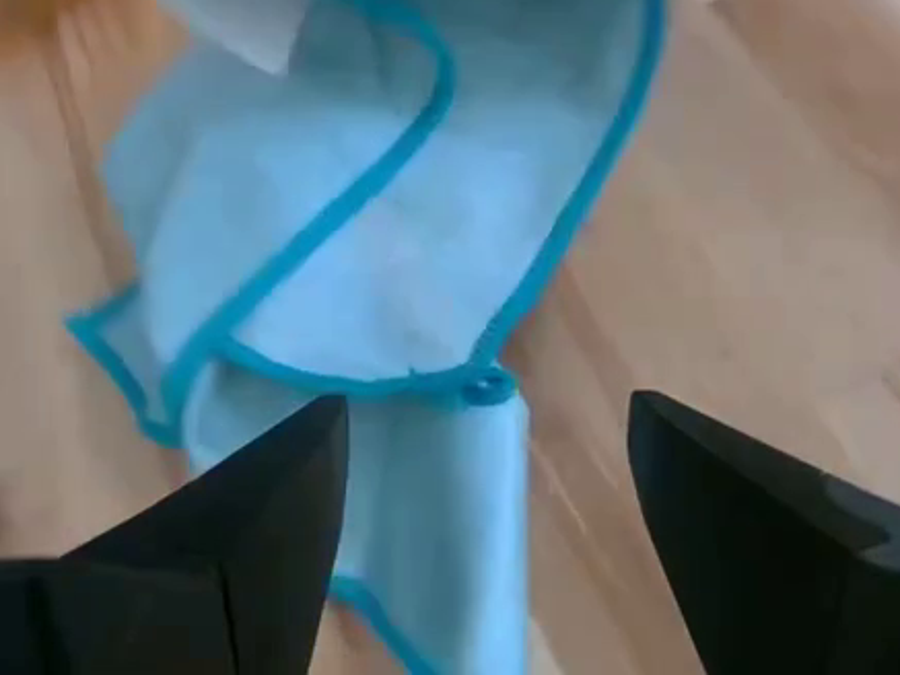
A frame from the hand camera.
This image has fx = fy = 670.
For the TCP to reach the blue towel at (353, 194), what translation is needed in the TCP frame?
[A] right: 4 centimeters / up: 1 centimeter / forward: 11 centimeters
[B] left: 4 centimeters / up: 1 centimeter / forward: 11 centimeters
B
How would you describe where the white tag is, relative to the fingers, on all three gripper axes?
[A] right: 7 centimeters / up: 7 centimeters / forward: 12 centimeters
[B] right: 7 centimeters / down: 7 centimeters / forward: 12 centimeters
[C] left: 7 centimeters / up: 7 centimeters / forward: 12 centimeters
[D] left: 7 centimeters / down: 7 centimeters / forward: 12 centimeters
C
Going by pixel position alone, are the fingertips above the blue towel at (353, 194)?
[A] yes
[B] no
B
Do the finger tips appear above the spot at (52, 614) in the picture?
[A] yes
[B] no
A
